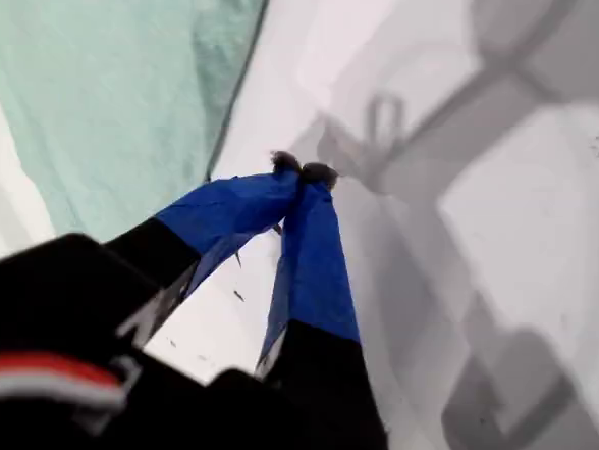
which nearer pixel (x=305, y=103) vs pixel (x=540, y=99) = pixel (x=540, y=99)
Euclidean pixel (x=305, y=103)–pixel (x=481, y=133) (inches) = 3
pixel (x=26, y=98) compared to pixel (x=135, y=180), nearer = pixel (x=135, y=180)
